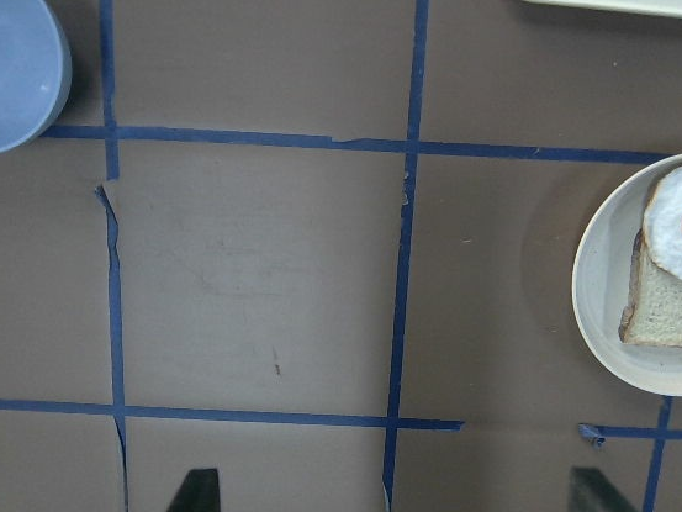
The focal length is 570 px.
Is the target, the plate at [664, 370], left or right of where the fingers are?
right
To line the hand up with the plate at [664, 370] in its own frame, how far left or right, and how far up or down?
25.9 centimetres to the right; 5.6 centimetres down
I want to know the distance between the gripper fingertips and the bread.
about 39.7 centimetres
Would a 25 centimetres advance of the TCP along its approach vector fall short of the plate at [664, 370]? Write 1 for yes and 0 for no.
1
